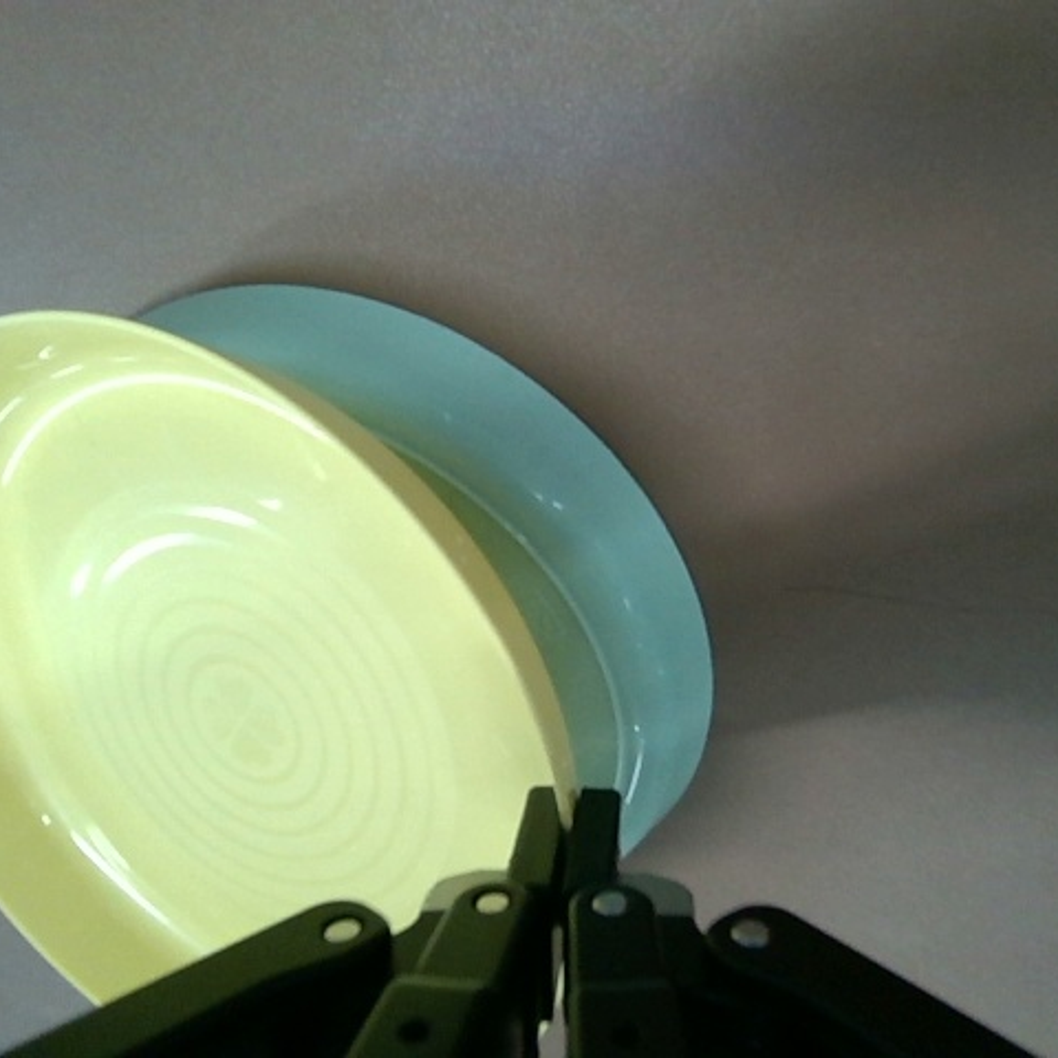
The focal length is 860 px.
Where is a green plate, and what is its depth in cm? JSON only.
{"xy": [598, 585], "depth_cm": 17.7}
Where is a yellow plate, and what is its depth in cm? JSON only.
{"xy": [190, 684], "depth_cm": 19.6}
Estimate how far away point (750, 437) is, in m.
0.164
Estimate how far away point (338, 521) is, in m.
0.163
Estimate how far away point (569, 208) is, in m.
0.151
